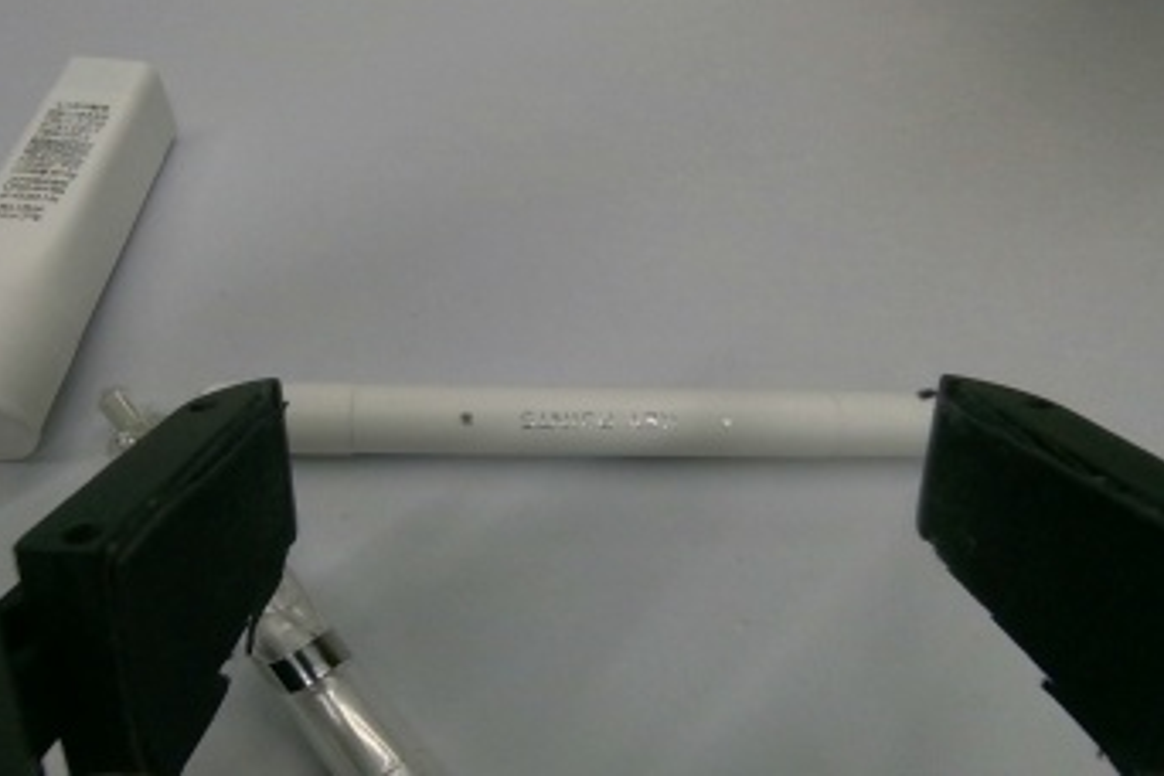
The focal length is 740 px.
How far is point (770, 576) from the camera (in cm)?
13.2
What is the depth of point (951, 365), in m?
0.162
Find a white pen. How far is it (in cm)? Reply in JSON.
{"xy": [597, 420], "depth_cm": 13.9}
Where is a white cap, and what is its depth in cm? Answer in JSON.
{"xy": [28, 250], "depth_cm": 13.0}
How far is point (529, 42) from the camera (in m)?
0.213
